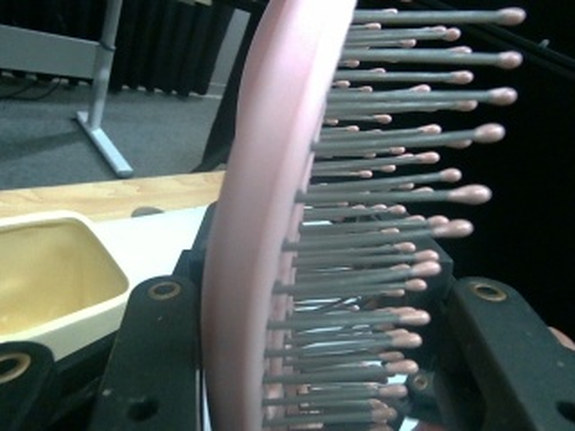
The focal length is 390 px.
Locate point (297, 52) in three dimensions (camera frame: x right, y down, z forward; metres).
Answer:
(0.001, -0.023, 0.054)

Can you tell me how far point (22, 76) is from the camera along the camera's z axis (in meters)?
1.827

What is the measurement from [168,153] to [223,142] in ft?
1.484

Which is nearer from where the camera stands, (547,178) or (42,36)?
(547,178)

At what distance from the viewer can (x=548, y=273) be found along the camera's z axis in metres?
0.867

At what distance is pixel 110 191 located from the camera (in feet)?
1.591

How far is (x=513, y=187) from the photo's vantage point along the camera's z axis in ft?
3.000

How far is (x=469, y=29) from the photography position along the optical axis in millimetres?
976

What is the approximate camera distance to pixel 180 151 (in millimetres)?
1900

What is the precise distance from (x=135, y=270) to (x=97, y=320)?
184mm

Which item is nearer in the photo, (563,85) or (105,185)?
(105,185)

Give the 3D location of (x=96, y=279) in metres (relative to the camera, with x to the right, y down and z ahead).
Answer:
(-0.121, 0.040, 0.240)

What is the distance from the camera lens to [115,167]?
151.3 centimetres

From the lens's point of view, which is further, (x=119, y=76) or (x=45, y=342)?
(x=119, y=76)

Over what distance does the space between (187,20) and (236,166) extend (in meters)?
2.410

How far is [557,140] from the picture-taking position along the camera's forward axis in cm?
84.5

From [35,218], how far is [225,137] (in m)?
1.321

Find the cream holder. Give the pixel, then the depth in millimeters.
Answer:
(27, 277), 240 millimeters
